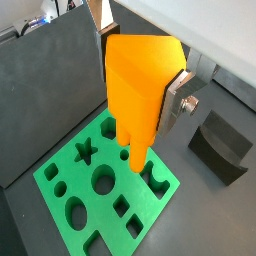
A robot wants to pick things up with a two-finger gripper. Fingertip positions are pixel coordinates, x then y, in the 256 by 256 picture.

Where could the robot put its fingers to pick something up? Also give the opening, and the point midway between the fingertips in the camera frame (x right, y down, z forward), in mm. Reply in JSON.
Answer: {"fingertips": [[220, 180], [226, 157]], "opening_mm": 53, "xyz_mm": [234, 69, 366]}

